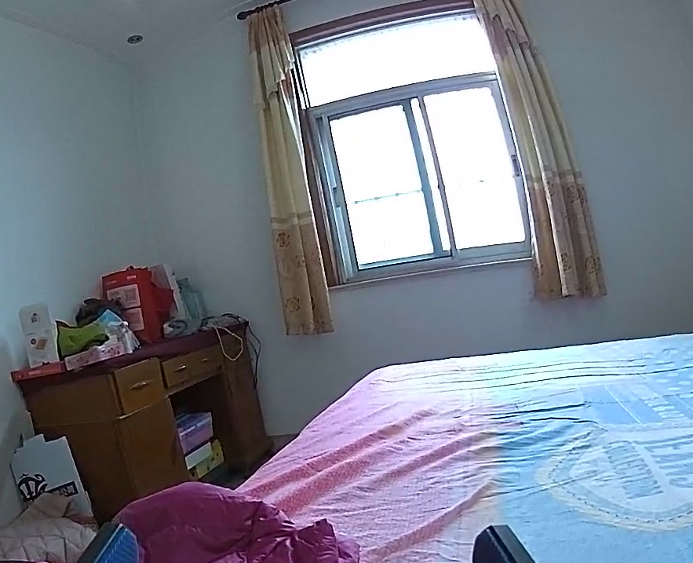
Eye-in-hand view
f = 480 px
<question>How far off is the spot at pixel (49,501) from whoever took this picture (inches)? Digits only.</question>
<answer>60.6</answer>
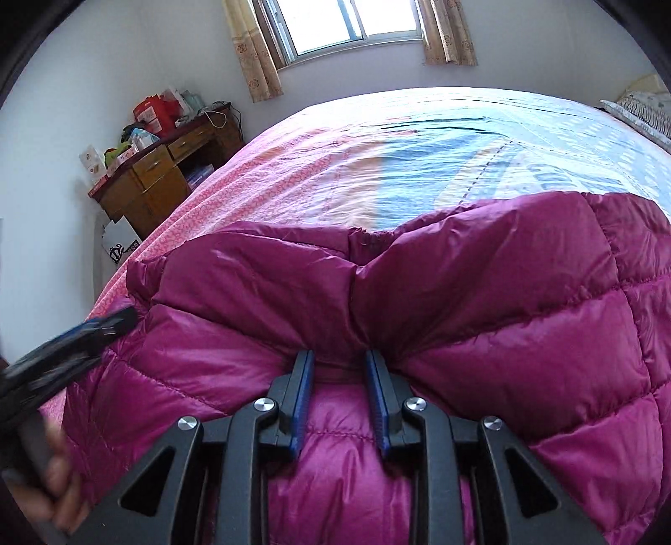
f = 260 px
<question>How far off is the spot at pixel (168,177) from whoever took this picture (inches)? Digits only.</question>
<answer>46.6</answer>
